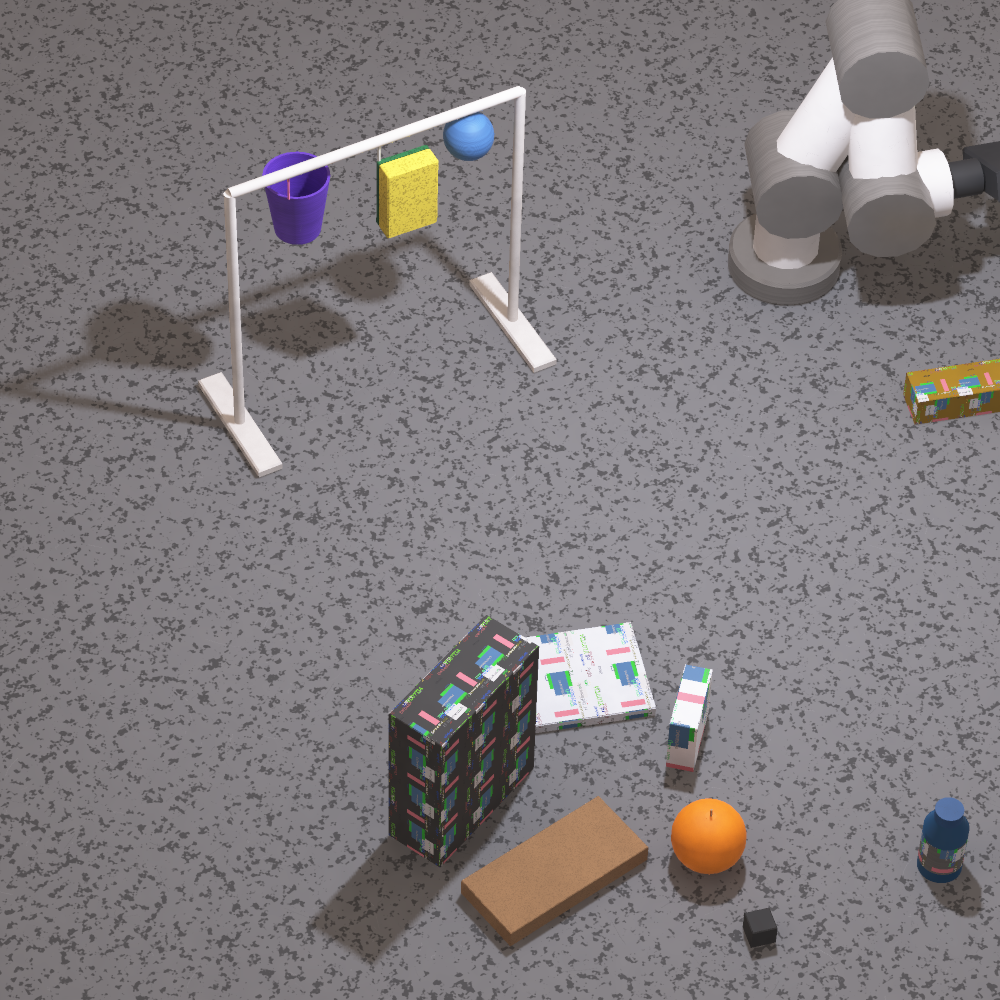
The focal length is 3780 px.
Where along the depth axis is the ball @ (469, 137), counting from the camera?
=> Roughly 4.15 metres from the viewpoint.
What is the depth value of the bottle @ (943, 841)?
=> I'd estimate 3.89 metres.
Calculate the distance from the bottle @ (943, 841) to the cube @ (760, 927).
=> The distance is about 0.21 metres.
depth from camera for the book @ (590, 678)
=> Roughly 4.09 metres from the viewpoint.
